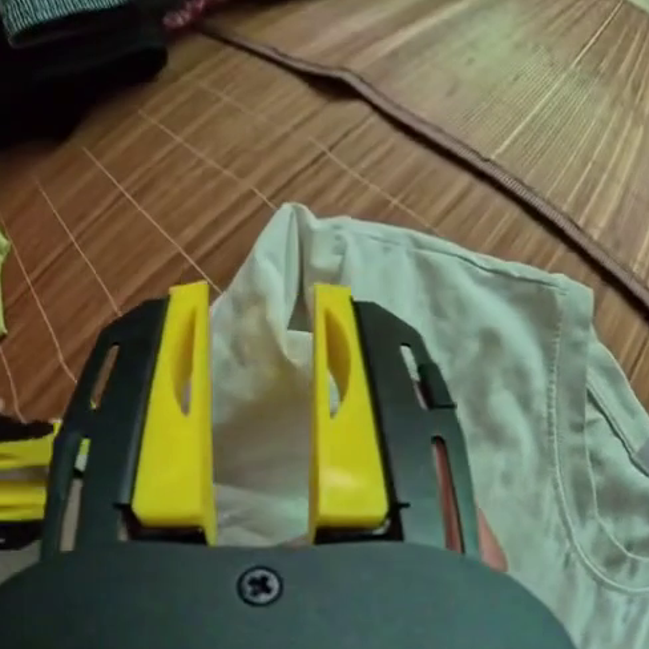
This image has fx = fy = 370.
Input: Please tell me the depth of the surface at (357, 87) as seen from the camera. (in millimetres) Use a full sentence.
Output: Seen from the camera, the surface at (357, 87) lies at a depth of 287 millimetres.
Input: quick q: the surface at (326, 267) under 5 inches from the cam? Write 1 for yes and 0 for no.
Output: 0
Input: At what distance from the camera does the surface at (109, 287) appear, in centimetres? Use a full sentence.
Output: The camera is separated from the surface at (109, 287) by 24.8 centimetres.
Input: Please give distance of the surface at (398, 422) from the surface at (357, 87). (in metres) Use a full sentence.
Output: Between the surface at (398, 422) and the surface at (357, 87), the distance is 0.309 metres.
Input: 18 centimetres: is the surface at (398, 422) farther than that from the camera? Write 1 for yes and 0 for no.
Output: 0
